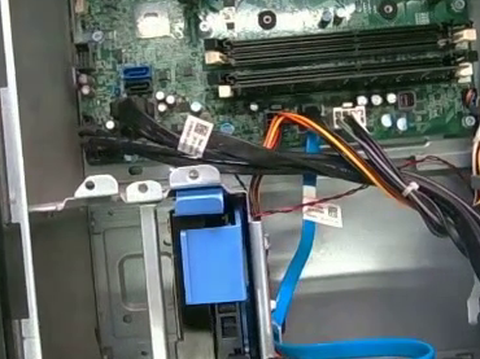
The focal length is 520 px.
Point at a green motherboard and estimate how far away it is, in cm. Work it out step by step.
Position in the image: (274, 25)
Edge pixels: (70, 3), (466, 3)
Apparent span = 466 - 70 = 396 px
Physical span ≈ 24.5 cm
Distance = focal length * physical span / apparent span = 520 * 24.5 / 396 = 32.2 cm
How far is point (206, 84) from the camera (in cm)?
31.9
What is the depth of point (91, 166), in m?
0.324
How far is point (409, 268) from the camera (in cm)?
33.7
